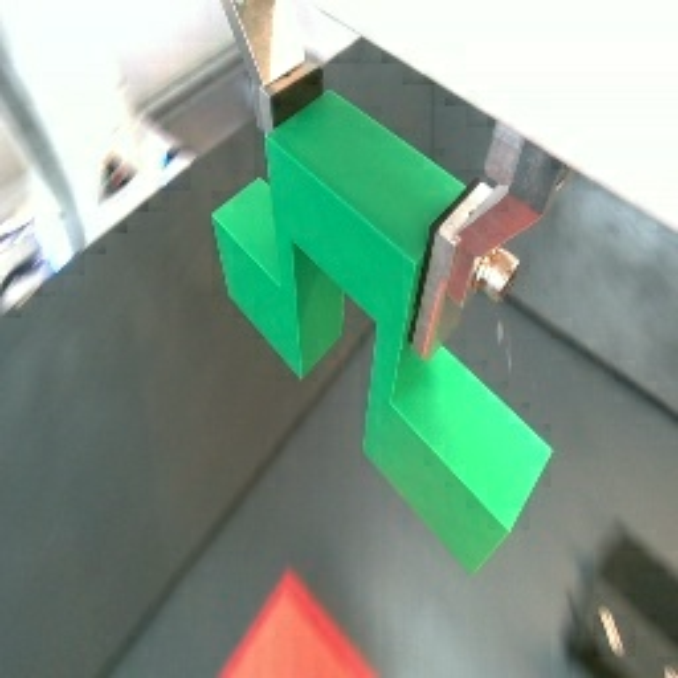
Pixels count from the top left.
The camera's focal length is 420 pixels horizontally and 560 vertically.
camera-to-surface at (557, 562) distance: 36.6 centimeters
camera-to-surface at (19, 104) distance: 34.8 centimeters
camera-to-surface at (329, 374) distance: 44.8 centimeters
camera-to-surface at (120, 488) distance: 32.7 centimeters
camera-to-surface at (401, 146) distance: 14.2 centimeters
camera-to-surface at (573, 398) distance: 44.4 centimeters
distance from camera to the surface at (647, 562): 33.6 centimeters
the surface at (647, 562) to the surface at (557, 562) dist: 6.6 centimeters
